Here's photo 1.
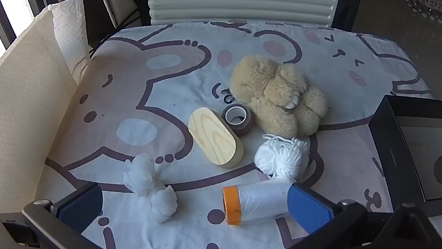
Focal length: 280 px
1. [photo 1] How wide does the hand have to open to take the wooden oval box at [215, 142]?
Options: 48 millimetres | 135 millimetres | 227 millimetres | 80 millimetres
48 millimetres
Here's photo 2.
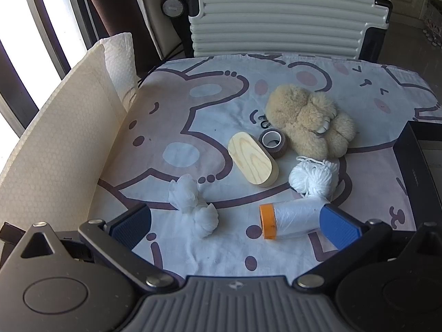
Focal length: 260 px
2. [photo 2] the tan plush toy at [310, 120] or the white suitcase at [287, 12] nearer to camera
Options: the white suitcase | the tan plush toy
the tan plush toy
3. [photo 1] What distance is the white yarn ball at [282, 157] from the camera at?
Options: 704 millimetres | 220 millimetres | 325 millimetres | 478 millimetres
325 millimetres
